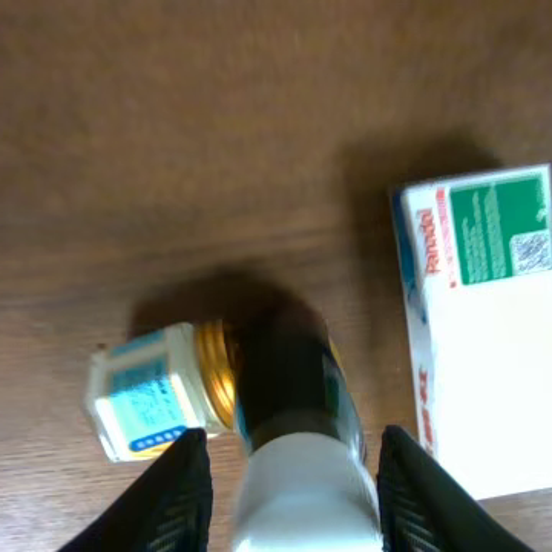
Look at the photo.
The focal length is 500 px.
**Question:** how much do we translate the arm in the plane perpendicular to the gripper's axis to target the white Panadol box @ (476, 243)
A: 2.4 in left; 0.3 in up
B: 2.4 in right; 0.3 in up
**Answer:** B: 2.4 in right; 0.3 in up

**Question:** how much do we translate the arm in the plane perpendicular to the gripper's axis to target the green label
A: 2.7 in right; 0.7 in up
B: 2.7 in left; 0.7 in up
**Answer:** A: 2.7 in right; 0.7 in up

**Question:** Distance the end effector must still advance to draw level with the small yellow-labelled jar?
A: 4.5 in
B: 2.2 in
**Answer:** B: 2.2 in

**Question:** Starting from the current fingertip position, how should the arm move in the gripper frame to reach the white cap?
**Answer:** 0.1 in right; 0.1 in down; 0.4 in back

